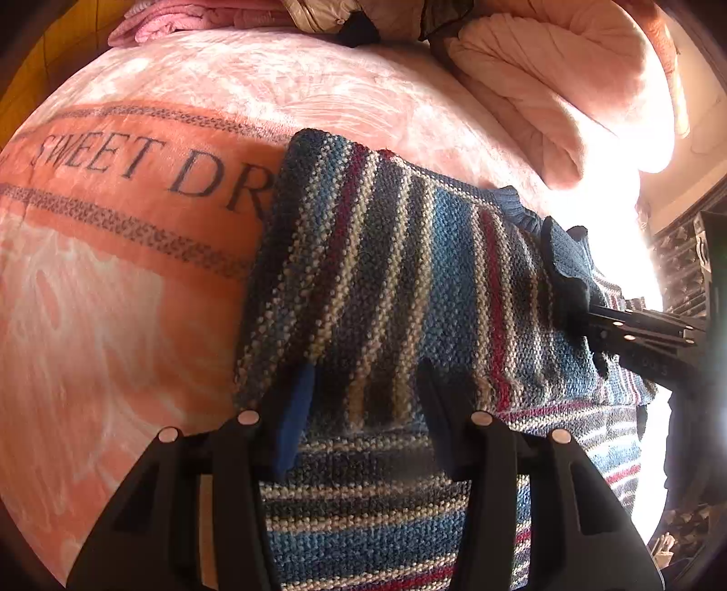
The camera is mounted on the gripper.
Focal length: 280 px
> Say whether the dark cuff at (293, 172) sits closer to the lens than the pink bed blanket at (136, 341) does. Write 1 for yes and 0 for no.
0
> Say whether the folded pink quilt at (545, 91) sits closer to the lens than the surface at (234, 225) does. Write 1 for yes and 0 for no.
0
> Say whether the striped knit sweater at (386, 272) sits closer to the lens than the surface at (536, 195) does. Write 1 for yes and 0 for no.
1
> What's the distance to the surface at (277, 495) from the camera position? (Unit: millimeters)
97 millimeters.
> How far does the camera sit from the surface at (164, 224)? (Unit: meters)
0.128 meters.
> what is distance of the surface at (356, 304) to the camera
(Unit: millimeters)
133 millimeters.
